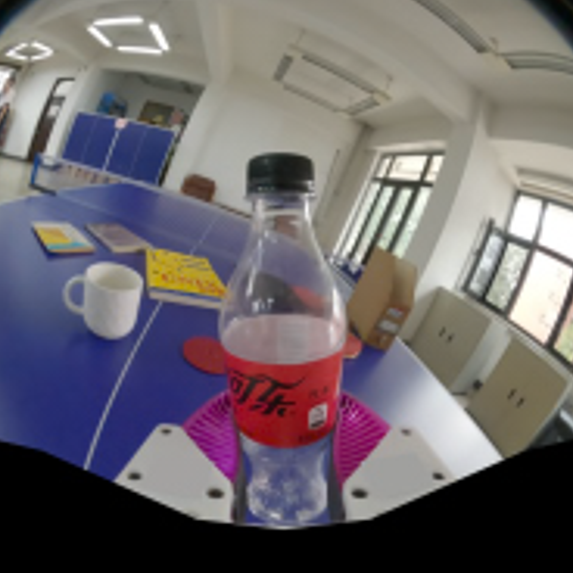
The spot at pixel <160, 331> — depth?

Somewhere near 0.42 m.

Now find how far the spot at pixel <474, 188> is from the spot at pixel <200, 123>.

Roughly 5.34 m in a straight line.

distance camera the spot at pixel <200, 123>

It's 4.93 m away.

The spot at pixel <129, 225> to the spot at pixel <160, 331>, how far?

They're about 0.61 m apart.

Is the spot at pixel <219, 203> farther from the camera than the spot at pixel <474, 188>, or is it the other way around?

I think the spot at pixel <219, 203>.

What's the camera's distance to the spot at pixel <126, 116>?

About 6.20 m from the camera.

